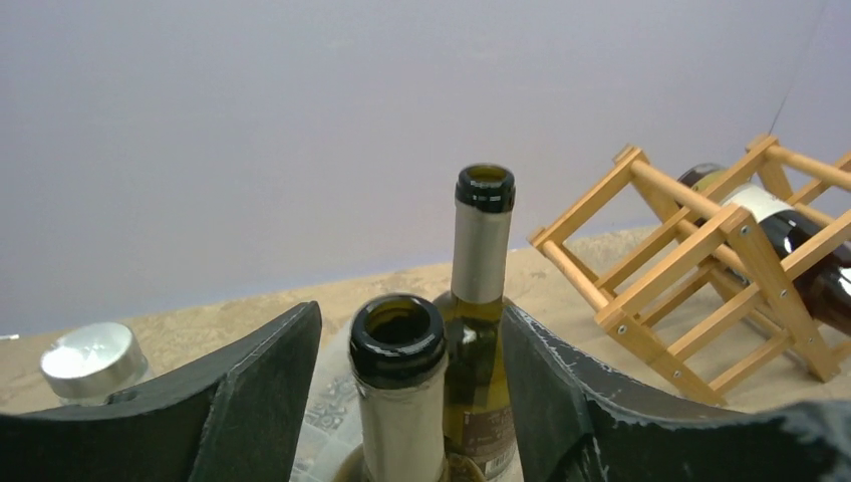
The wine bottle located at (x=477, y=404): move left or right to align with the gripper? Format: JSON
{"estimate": "left"}

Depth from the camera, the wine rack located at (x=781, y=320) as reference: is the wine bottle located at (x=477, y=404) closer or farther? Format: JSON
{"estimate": "closer"}

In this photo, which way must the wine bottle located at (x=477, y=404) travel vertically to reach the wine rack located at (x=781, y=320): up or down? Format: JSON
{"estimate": "up"}

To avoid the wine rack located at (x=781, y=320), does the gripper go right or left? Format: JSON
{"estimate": "left"}

